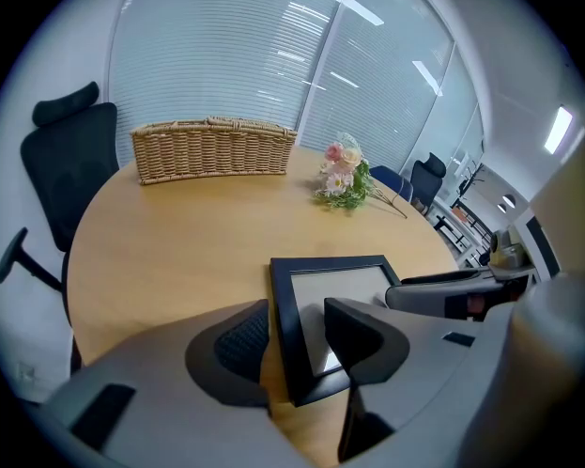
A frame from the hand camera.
Could you estimate how far the basket near (214, 151) is from the camera? Measure in cm.
Approximately 19.7 centimetres.
In this picture, how far from the camera is the surface at (327, 163)? Measure in cm.
Approximately 25.9 centimetres.
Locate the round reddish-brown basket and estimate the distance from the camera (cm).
Round reddish-brown basket not visible.
Taking depth into account, what's the distance between the surface at (277, 117) and the surface at (346, 275)? Measure in cm.
Approximately 78.9 centimetres.
